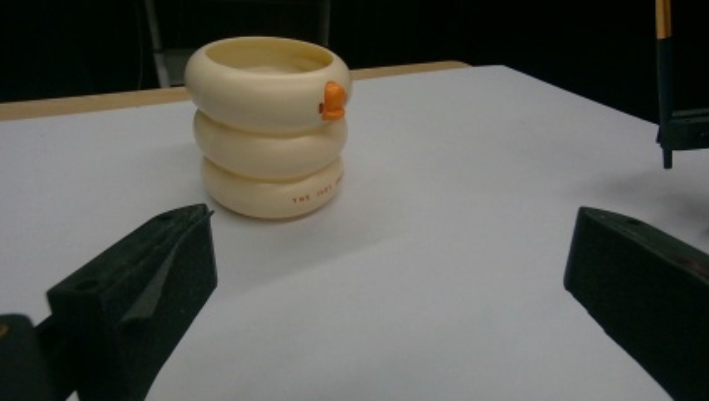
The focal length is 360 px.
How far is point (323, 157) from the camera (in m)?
0.235
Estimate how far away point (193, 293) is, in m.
0.078
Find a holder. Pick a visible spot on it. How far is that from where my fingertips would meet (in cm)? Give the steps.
Where the fingertips would meet: at (385, 224), depth ≈ 11.4 cm
Holder: at (270, 126), depth ≈ 20.5 cm
Ahead = object depth − fingertip depth = 20.5 − 11.4 = 9.1 cm
Right of the fingertips ≈ -5.8 cm
Down from the fingertips ≈ -5.0 cm
Distance = √(ahead² + right² + down²) = √(9.1² + (-5.8)² + (-5.0)²) = 11.9 cm
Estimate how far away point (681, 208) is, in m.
0.327
